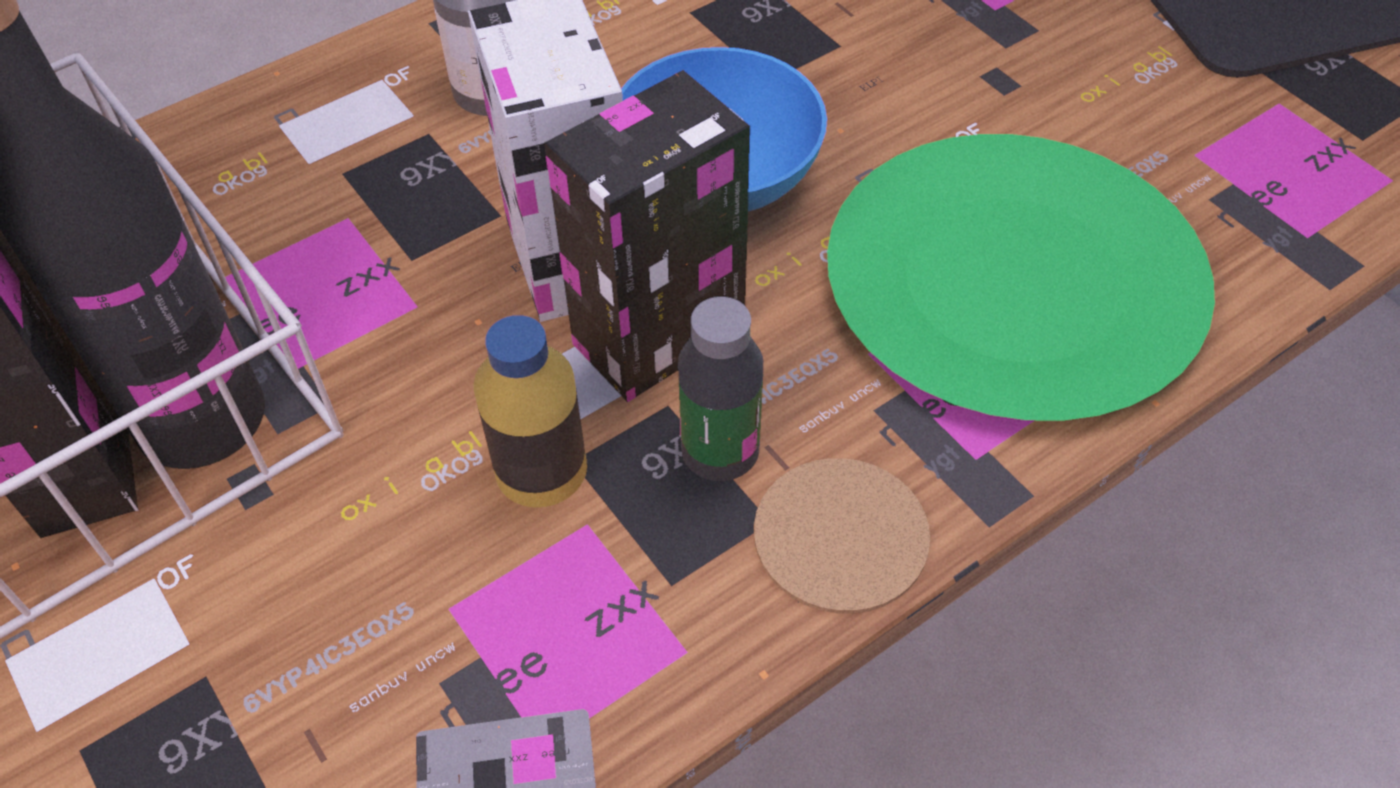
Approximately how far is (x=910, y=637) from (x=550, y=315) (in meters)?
0.938

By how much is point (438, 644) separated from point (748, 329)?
229mm

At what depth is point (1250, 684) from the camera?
5.136 ft

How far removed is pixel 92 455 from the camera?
26.94 inches

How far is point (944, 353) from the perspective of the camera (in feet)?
2.560

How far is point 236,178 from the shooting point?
2.910 ft

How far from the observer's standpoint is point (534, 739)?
650mm

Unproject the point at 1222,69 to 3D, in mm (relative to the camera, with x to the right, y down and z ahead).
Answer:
(372, -231, 933)

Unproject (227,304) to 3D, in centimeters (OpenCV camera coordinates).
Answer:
(-29.6, -5.6, 82.1)

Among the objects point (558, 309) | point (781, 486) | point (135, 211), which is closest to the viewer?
point (135, 211)

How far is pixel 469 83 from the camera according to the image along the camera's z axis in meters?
0.900

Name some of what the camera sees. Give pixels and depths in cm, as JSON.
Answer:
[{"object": "bottle", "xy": [530, 414], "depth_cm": 66.3}, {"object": "plate", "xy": [1021, 277], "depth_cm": 82.2}]

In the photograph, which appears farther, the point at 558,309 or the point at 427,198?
the point at 427,198

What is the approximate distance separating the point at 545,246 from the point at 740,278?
114 mm

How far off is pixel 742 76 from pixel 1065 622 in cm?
97.3

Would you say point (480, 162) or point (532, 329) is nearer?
point (532, 329)

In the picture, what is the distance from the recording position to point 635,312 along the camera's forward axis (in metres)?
0.715

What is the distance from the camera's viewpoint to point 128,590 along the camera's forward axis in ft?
2.304
